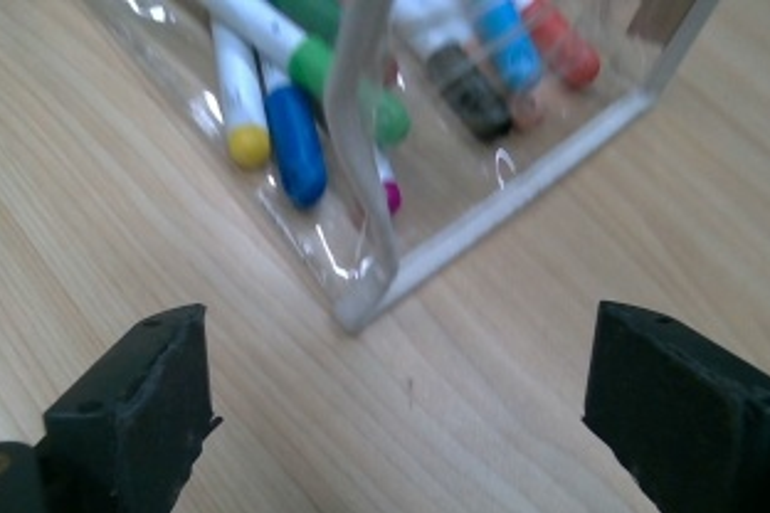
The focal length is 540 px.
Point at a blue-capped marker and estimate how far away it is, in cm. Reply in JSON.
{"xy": [507, 43], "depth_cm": 22.2}
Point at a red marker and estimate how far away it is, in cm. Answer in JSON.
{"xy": [573, 57], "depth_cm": 24.7}
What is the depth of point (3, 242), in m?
0.165
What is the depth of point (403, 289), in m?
0.186
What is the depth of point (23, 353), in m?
0.153
